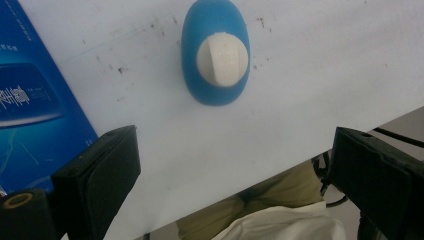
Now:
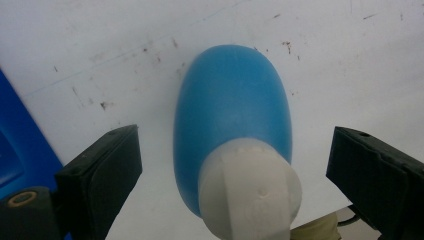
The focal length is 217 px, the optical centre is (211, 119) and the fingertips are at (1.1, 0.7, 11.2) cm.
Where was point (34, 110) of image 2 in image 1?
[67, 75]
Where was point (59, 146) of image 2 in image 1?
[86, 105]
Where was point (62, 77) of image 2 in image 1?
[89, 48]
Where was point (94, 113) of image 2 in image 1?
[113, 77]
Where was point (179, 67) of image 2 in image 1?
[178, 39]
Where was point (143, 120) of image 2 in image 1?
[151, 82]
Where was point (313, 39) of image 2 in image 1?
[280, 15]
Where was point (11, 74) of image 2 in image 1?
[50, 47]
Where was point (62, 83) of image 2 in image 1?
[89, 53]
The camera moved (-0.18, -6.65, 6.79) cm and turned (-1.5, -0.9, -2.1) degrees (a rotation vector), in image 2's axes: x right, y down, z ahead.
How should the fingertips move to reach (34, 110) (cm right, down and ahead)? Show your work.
Same point in image 1: (67, 75)
Lens distortion: small
Corrected for the turn = (67, 75) rotated by (1.5, 0.9, 2.1) degrees = (73, 64)
Parallax in y = 64 - 110 = -46 px
Pixels from centre = 64 - 119 = -55 px
Depth = (focal length * move down - pixels from centre * move ahead) / parallax = (217 * (-6.65) - (-55) * 6.79) / (-46) = (-1443.05 - (-373.45)) / (-46) = -1069.6 / (-46) = 23.3 cm
Right of the camera: about -19.2 cm
Down from the camera: about -1.0 cm
Offset = (right, down, depth) - fingertips = (-19.2, -1.0, 23.3) - (1.1, 0.7, 11.2) = (-20.3, -1.7, 12.1) cm
Would the fingertips close on that exact spot? no
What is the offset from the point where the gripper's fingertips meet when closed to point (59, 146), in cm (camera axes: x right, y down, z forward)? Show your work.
Same point in image 1: (86, 105)
Lens distortion: small
Corrected for the turn = (86, 105) rotated by (1.5, 0.9, 2.1) degrees = (91, 95)
Parallax in y = 95 - 146 = -51 px
Pixels from centre = 95 - 119 = -24 px
Depth = (focal length * move down - pixels from centre * move ahead) / parallax = (217 * (-6.65) - (-24) * 6.79) / (-51) = (-1443.05 - (-162.96)) / (-51) = -1280.09 / (-51) = 25.1 cm
Right of the camera = (x - centre x) * depth / focal length = (59 - 211) * 25.1 / 217 = -17.6 cm
Down from the camera = (y - centre y) * depth / focal length = (146 - 119) * 25.1 / 217 = 3.1 cm
Offset = (right, down, depth) - fingertips = (-17.6, 3.1, 25.1) - (1.1, 0.7, 11.2) = (-18.7, 2.4, 13.9) cm
Would the fingertips close on that exact spot? no
